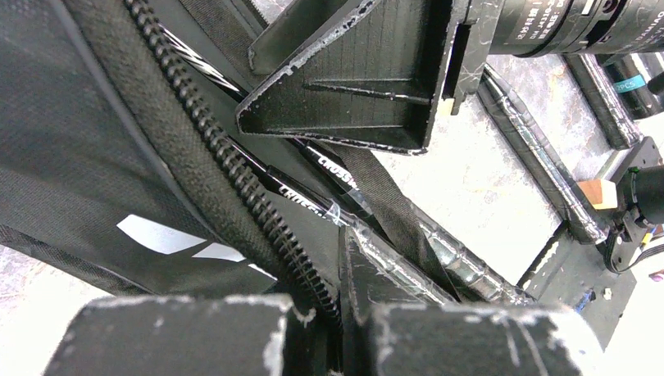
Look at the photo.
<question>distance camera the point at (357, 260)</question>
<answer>103 mm.</answer>
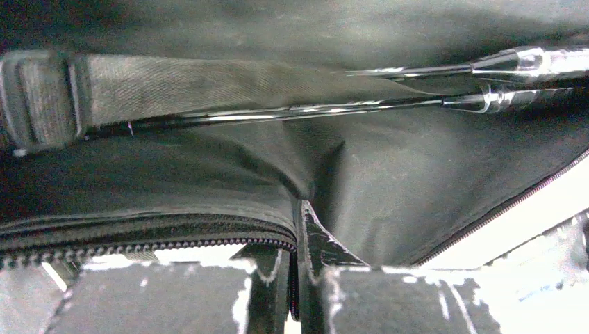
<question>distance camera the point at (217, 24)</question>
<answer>201 mm.</answer>
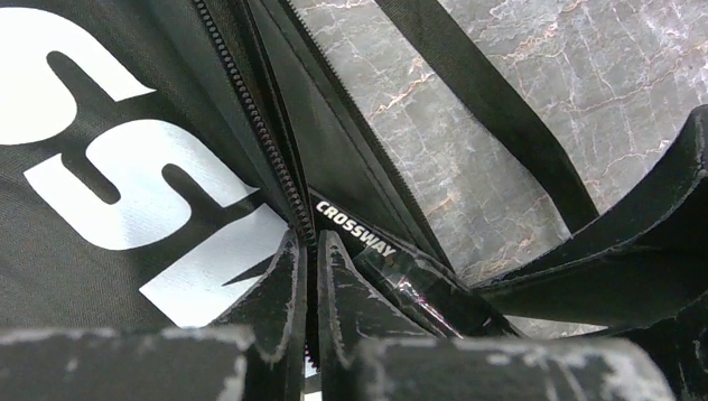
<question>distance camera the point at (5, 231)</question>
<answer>149 mm.</answer>
